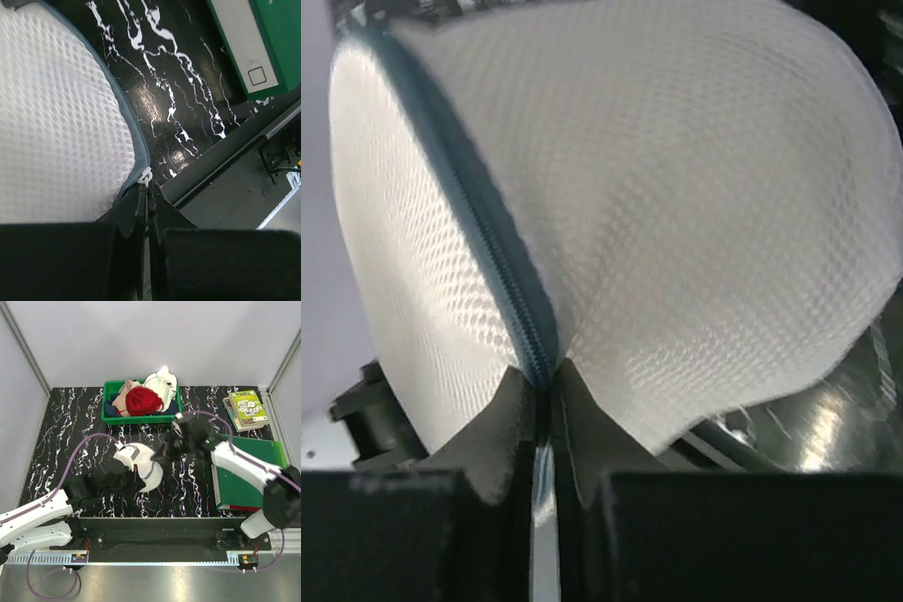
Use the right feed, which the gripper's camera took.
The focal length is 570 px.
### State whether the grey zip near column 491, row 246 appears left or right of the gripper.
Left, judging by the image.

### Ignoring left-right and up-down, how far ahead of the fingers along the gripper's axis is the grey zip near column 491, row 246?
Something like 0.2 inches.

